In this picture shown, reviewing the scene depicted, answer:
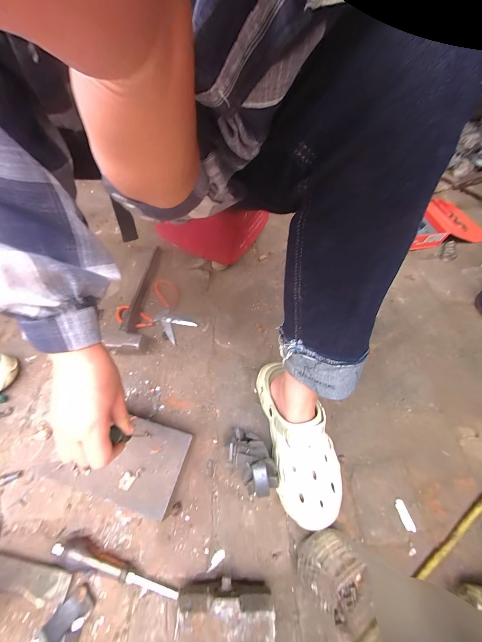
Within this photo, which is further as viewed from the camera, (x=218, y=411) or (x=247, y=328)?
(x=247, y=328)

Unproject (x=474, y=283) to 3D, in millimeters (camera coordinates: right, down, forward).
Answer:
(638, -103, 650)

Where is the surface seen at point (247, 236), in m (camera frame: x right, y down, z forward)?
(0.017, -0.213, 0.598)

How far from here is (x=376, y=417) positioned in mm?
495

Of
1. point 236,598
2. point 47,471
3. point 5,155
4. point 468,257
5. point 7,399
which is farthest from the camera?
point 468,257

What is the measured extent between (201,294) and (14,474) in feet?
1.62

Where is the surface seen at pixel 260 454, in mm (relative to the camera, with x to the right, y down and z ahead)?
(32, 222, 395)

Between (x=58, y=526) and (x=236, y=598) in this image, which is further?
(x=58, y=526)

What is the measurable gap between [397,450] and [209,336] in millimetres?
443

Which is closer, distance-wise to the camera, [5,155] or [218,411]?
[5,155]

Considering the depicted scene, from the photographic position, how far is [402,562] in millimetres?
356

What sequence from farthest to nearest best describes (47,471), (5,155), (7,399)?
(7,399), (47,471), (5,155)

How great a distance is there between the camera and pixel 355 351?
278mm

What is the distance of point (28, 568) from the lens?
0.34 meters

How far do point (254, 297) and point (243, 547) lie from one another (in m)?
0.50

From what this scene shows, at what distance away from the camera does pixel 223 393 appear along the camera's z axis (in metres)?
0.50

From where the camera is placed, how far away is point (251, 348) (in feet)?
1.85

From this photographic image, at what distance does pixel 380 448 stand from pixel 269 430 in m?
0.21

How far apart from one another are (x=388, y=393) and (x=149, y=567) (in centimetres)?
53.0

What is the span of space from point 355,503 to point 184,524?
0.29 meters

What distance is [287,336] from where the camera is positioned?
32.2cm

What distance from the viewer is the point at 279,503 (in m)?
0.40

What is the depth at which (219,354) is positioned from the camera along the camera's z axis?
1.809ft
